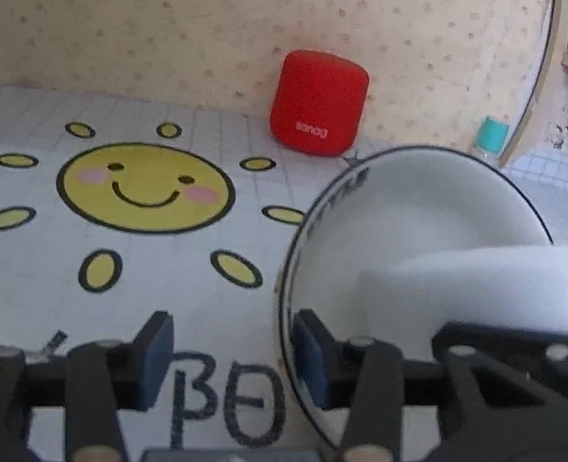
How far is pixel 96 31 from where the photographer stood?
0.373m

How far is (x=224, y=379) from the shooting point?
0.600 ft

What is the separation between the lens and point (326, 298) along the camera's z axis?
0.165m

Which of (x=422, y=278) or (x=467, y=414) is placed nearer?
(x=467, y=414)

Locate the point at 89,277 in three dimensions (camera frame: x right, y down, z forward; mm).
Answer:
(-95, 24, 210)

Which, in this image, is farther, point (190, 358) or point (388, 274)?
point (190, 358)

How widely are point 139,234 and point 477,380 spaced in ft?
0.675

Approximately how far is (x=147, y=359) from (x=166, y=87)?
1.204 ft

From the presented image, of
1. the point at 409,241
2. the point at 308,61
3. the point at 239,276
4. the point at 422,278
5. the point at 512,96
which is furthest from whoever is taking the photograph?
the point at 512,96

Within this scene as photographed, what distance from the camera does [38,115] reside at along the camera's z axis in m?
0.345

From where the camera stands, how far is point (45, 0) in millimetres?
344

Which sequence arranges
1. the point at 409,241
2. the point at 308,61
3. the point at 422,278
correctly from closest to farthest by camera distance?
the point at 422,278, the point at 409,241, the point at 308,61

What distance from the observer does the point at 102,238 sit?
0.776 ft

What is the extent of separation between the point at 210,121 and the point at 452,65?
25.5cm

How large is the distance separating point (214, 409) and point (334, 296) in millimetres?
64

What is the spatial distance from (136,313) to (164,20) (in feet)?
0.966

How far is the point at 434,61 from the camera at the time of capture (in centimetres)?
42.8

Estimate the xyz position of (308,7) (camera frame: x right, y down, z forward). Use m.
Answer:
(0.026, -0.204, 0.387)

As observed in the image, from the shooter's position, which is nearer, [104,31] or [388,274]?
[388,274]

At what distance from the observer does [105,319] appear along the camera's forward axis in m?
0.192

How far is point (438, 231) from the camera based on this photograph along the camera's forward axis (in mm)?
184

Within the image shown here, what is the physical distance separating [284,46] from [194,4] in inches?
3.65

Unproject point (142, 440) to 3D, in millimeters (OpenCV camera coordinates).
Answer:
(-50, 77, 149)
